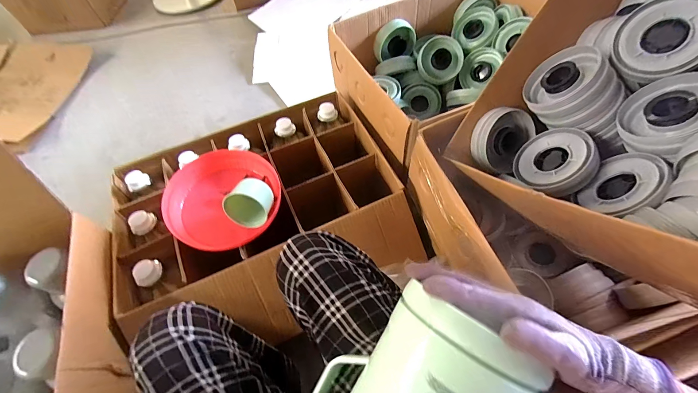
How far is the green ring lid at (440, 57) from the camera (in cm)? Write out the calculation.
Edge pixels: (440, 35), (440, 85)
Physical size ≈ 15.8 cm
Size in the image = 85 − 35 = 50 px
Focal length ≈ 310 px
Depth = focal length × physical size ÷ size in the image = 310 × 15.8 ÷ 50 = 98.0 cm
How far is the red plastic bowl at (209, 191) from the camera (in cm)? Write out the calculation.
Edge pixels: (161, 199), (281, 199)
Physical size ≈ 25.0 cm
Size in the image = 281 − 161 = 120 px
Depth = focal length × physical size ÷ size in the image = 310 × 25.0 ÷ 120 = 64.6 cm
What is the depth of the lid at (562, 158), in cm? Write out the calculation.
Edge pixels: (513, 162), (601, 162)
Physical size ≈ 17.0 cm
Size in the image = 601 − 513 = 88 px
Depth = focal length × physical size ÷ size in the image = 310 × 17.0 ÷ 88 = 59.9 cm
